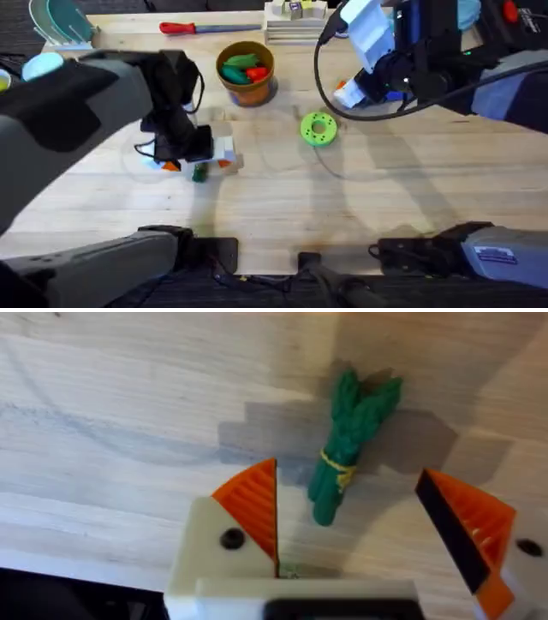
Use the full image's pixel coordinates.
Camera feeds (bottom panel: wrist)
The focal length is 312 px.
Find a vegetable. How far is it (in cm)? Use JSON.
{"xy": [350, 443], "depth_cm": 17.2}
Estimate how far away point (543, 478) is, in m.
0.205
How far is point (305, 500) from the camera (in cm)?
23.5
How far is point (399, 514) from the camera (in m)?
0.236
